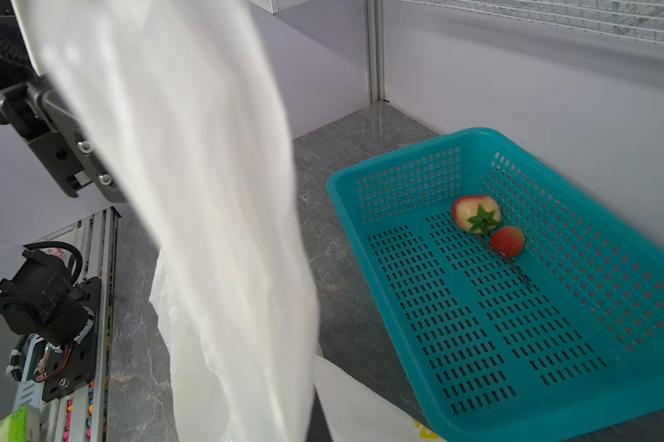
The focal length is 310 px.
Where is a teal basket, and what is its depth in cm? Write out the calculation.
Position in the image: (538, 363)
Edges: (493, 131), (592, 430)
Apparent size = sqrt((592 - 493)^2 + (430 - 131)^2) = 315 px
Real size ≈ 35.8 cm
Distance = focal length * real size / apparent size = 310 * 35.8 / 315 = 35.2 cm
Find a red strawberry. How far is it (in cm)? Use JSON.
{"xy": [507, 240], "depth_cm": 41.9}
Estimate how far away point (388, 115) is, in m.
0.77
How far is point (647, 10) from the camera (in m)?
0.23
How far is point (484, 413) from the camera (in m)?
0.32
